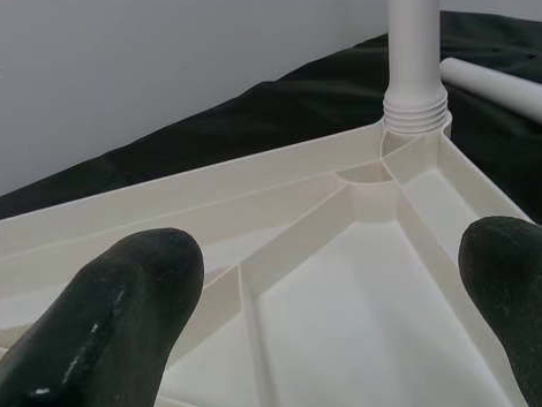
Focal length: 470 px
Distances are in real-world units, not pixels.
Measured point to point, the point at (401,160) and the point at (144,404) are 299 mm apart.
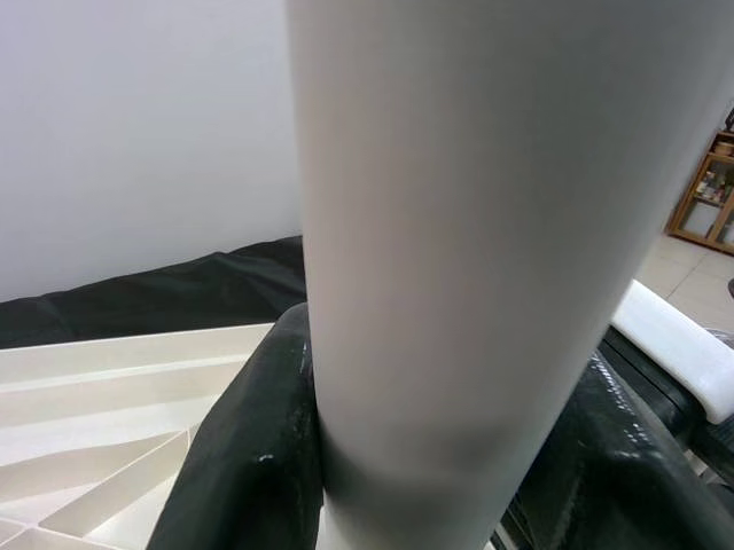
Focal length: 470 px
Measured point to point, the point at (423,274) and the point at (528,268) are 11 mm apart.
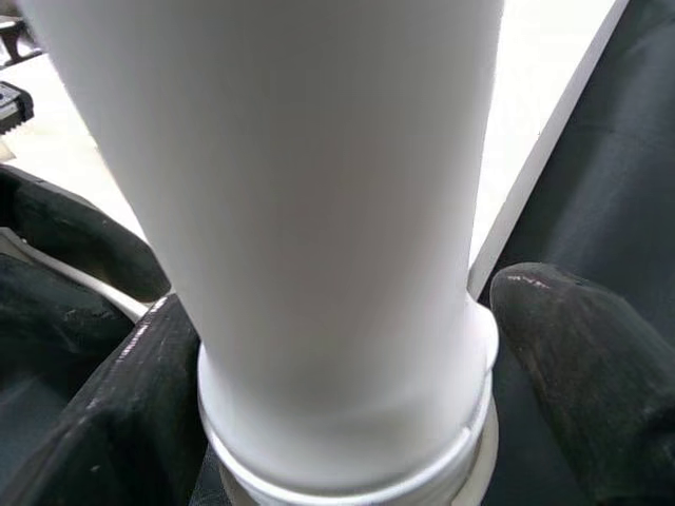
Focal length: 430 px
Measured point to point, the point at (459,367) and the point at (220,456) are 40 mm apart.
